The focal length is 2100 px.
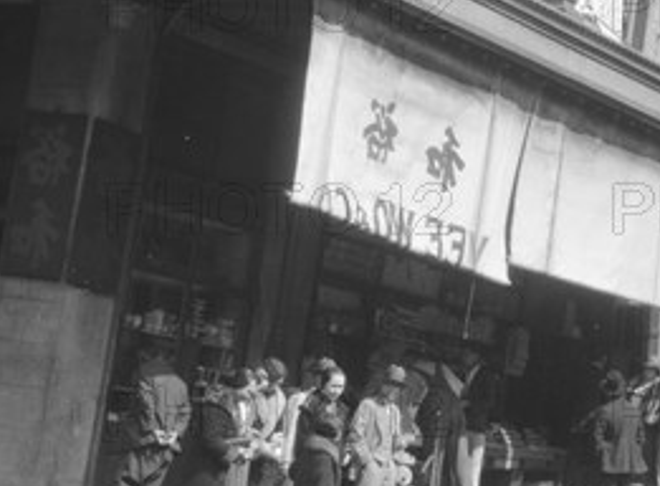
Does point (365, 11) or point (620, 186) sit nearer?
point (365, 11)

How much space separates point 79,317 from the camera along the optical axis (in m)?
19.1

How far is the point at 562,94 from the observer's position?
20.6m

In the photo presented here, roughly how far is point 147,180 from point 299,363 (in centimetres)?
280

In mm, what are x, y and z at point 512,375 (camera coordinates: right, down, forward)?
(2211, 1609, 25558)

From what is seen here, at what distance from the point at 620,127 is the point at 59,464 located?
22.6ft

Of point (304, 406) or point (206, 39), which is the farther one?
point (206, 39)

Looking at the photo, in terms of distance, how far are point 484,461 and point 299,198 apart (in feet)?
27.5

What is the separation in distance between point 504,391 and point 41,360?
8.10m

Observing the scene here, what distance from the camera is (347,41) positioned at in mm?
17573

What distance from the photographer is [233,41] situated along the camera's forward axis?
2062cm

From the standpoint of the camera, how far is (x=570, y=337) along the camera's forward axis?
86.9 feet

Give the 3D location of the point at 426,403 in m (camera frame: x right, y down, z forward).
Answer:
(0.97, 1.61, 21.24)

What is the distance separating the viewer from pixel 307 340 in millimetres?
21718

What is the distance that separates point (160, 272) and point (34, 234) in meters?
1.65

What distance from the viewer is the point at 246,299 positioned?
21232mm

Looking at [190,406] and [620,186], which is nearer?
[190,406]

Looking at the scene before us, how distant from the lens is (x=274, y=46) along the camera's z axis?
21258 millimetres

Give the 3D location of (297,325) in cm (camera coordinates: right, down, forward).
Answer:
(-34, 84, 2151)

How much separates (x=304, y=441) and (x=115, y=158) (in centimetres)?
415

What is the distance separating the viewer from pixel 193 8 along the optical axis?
19581 mm
